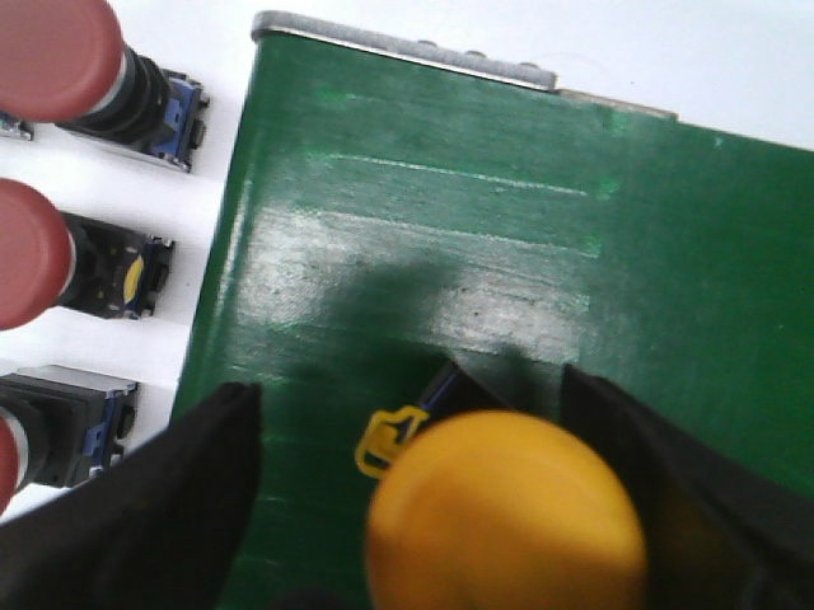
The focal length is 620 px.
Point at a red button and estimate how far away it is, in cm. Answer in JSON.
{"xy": [34, 240], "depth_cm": 15.4}
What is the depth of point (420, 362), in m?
0.159
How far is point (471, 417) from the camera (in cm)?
9.8
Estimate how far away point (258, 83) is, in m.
0.163
